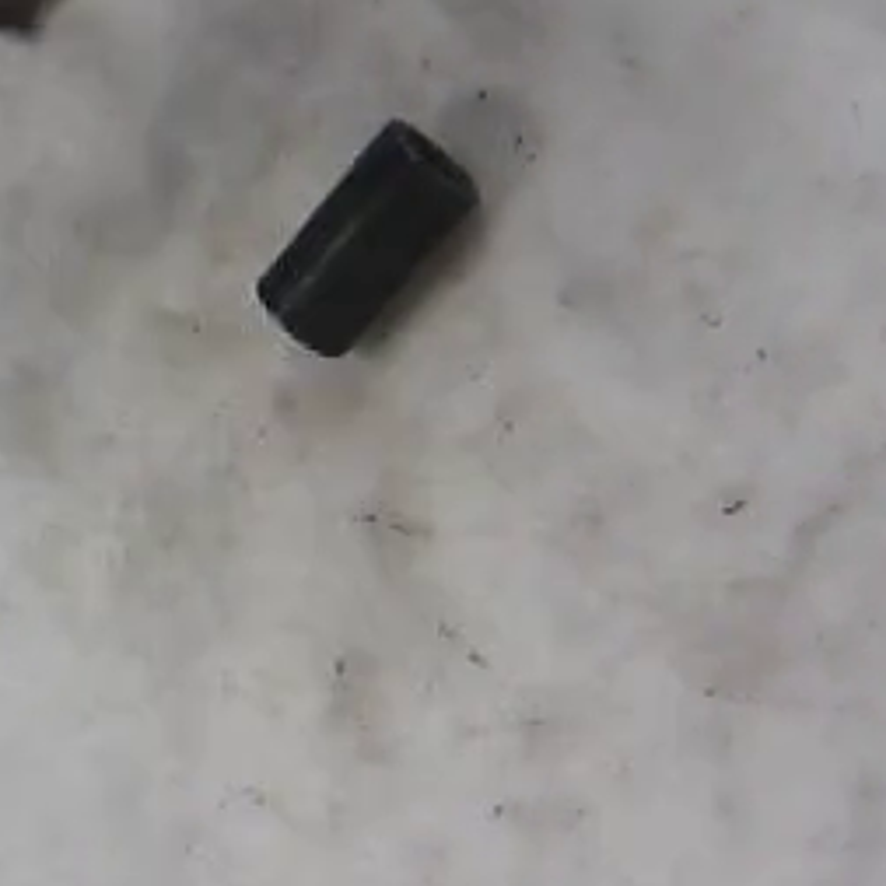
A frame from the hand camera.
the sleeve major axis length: 3.6 centimetres
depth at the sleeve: 25.8 centimetres
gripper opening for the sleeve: 1.9 centimetres
